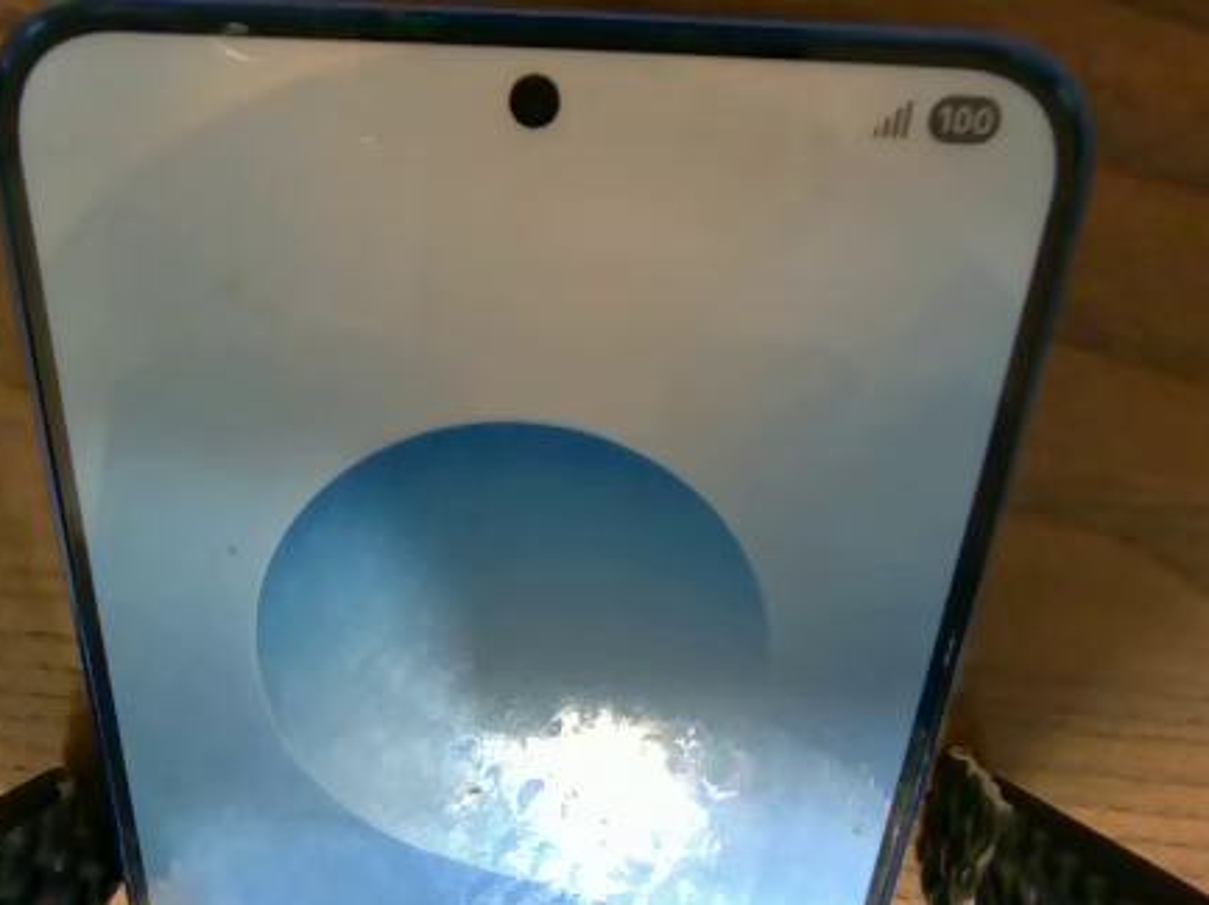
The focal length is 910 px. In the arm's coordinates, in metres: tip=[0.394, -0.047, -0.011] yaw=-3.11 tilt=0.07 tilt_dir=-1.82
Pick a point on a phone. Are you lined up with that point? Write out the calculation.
Phone: at (537, 305)
Going straight down, the gripper lands at: (514, 825)
Offset right in the image ≈ 0.001 m
Offset up in the image ≈ 0.056 m
Image right, in the arm's axes = (cos(yaw), sin(yaw)) = (cos(-3.11), sin(-3.11)) = (-1.000, -0.032)
Image up, in the arm's axes = (-sin(yaw), cos(yaw)) = (0.032, -1.000)
Move = offset right * image right + offset up * image up = 0.001 * (-1.000, -0.032) + 0.056 * (0.032, -1.000) = (0.001, -0.056) m
Target = tip + move = (0.394, -0.047) + (0.001, -0.056) = (0.395, -0.103) m
Distance to move = sqrt(0.001^2 + (-0.056)^2) = 0.056 m
Lined up (within 0.02 m)? 0.056 >= 0.02, so no
